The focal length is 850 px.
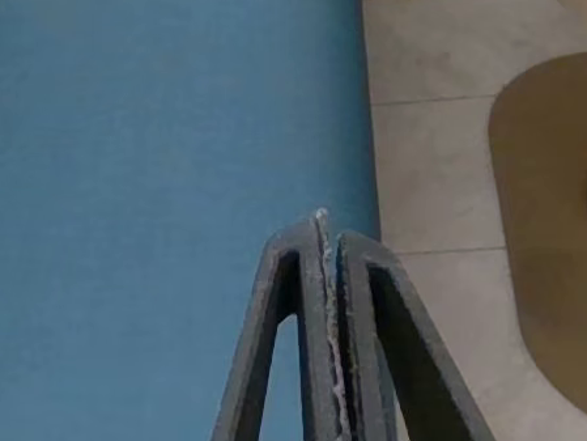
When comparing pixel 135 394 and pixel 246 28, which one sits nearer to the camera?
pixel 135 394

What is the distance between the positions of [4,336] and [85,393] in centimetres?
9.8

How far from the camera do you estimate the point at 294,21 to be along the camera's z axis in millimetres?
925

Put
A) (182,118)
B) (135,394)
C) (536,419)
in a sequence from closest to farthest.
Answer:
(135,394) → (182,118) → (536,419)

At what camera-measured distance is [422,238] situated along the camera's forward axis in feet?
4.53

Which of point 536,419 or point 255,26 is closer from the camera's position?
point 255,26

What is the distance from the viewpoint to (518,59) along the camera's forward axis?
162.6cm

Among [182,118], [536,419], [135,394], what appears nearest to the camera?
[135,394]

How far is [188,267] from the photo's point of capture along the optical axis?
28.48 inches

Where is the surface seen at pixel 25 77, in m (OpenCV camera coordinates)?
(-0.290, -0.154, 0.921)

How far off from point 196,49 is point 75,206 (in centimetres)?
23.4

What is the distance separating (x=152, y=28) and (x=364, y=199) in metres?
0.35

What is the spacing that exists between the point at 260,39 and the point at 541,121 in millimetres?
766

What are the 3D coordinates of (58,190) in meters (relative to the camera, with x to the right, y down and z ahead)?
(-0.224, -0.029, 0.804)

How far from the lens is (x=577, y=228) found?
1.36m

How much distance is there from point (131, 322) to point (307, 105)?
0.28m

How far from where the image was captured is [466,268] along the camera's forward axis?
1334 millimetres

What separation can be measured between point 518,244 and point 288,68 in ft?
2.05

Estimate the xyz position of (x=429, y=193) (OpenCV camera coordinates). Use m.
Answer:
(0.224, -0.044, 1.440)

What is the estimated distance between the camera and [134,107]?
0.87 meters

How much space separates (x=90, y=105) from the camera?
2.879 ft

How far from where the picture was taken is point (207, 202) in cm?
77.0

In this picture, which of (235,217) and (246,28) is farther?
(246,28)
